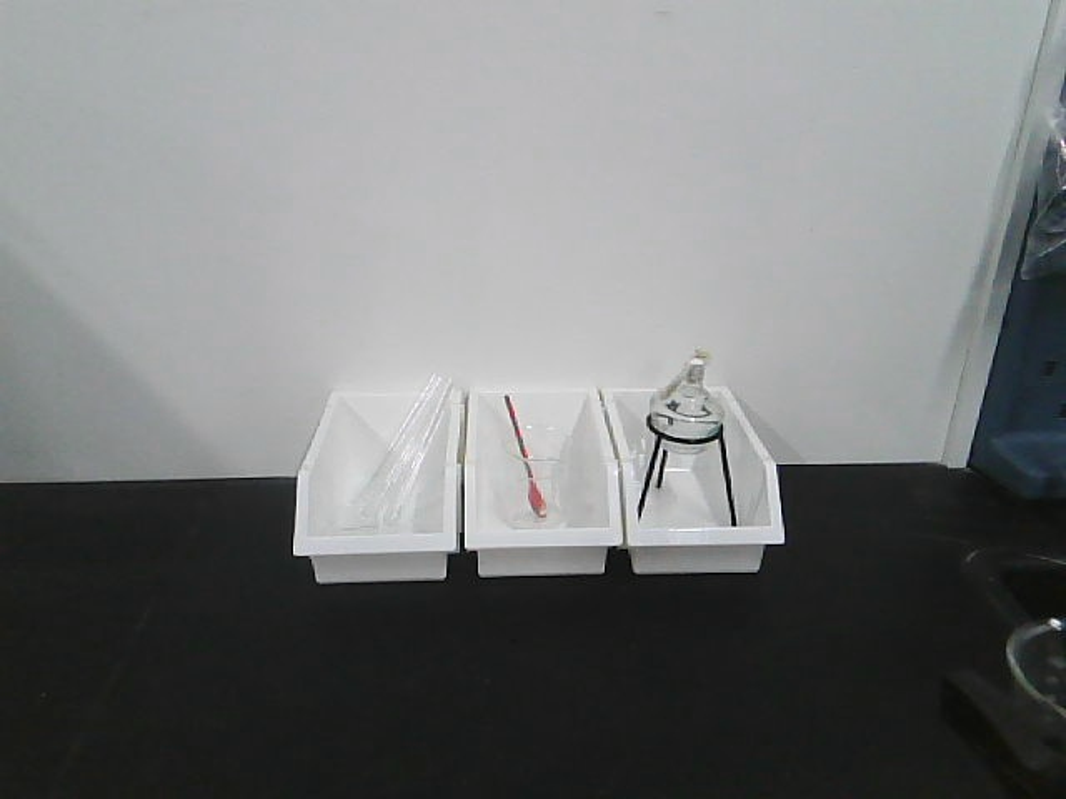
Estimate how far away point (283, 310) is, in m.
0.927
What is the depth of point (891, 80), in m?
0.861
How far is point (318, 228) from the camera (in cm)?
89.3
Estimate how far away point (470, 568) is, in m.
0.849
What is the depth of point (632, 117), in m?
0.860
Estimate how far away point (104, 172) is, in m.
0.859
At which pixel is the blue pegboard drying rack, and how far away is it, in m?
(1020, 440), 0.998 m
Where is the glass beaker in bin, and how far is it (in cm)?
(533, 483), 92.7 cm
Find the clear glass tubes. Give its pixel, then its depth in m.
(412, 451), 0.970 m
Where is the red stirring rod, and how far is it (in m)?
(535, 493), 0.928 m
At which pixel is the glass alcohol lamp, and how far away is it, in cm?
(687, 398), 85.1 cm
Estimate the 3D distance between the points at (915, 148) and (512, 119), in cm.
44.0
